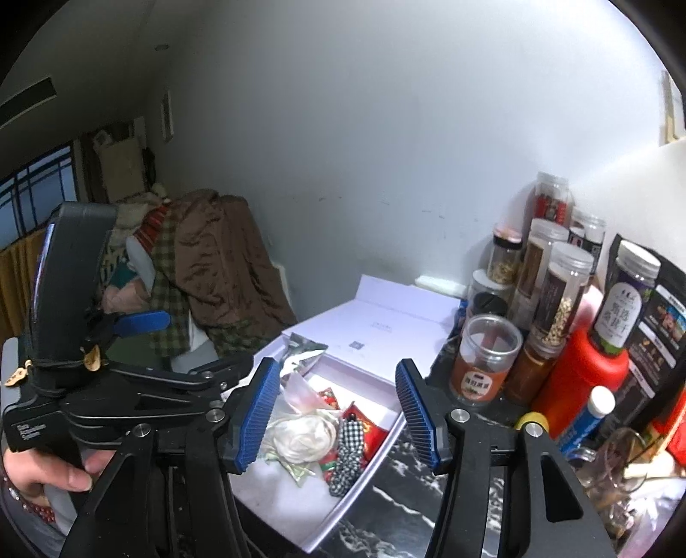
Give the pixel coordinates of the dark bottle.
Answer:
(624, 301)

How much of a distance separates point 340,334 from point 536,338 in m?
0.292

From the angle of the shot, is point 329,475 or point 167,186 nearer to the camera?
point 329,475

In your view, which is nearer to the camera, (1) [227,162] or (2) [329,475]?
(2) [329,475]

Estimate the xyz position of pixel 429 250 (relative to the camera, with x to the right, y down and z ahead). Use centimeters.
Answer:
(19.6, -9.2, 54.1)

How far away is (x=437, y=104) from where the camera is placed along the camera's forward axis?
37.9 cm

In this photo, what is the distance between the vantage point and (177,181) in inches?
59.92

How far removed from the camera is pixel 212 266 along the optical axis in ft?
2.494

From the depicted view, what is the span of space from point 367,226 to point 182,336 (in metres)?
0.632

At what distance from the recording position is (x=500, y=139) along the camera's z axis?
0.336m

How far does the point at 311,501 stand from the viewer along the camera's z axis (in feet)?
0.747

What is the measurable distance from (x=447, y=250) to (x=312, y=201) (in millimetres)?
402

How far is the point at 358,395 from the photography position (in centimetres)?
36.2

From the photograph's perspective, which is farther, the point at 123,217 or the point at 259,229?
the point at 123,217

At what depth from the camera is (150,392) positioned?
0.301 ft

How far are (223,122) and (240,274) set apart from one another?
66.5 cm

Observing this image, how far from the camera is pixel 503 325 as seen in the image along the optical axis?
311mm

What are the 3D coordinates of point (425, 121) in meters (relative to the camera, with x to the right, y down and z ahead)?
(0.168, -0.333, 0.414)
